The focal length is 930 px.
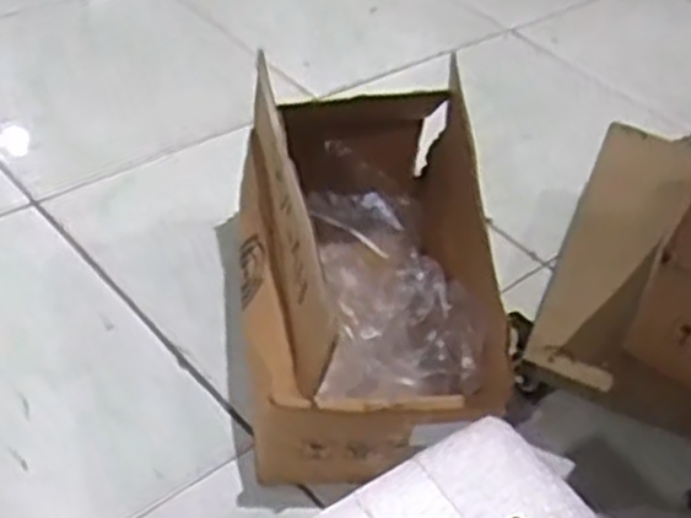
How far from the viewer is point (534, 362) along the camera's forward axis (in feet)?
2.633

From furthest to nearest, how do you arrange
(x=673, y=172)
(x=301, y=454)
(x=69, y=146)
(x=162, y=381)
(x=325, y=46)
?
1. (x=325, y=46)
2. (x=69, y=146)
3. (x=673, y=172)
4. (x=162, y=381)
5. (x=301, y=454)

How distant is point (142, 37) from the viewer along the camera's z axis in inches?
49.33

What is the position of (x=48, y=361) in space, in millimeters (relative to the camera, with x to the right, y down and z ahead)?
(-266, 92, 841)

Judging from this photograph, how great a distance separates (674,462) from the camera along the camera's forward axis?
2.633 ft

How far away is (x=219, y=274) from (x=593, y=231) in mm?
383

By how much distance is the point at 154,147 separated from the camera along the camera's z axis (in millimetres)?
1082

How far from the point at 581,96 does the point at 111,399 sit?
800 millimetres

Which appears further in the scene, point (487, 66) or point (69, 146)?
point (487, 66)

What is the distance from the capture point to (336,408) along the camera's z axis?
70.3cm

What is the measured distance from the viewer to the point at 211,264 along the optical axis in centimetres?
95.7

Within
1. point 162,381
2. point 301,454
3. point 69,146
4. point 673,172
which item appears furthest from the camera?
point 69,146

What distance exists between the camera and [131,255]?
95.6 cm

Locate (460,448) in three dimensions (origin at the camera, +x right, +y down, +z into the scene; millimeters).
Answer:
(53, 87, 426)

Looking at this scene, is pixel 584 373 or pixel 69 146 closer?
pixel 584 373

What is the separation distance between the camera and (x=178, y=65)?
1203 millimetres

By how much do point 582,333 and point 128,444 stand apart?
40.0 centimetres

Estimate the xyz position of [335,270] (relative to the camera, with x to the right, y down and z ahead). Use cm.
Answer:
(-1.0, 1.2, 91.6)

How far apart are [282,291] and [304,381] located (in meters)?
0.095

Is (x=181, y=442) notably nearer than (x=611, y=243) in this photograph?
Yes

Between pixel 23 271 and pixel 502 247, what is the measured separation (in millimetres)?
507

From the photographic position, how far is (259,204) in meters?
0.877

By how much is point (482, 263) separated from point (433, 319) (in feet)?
0.292
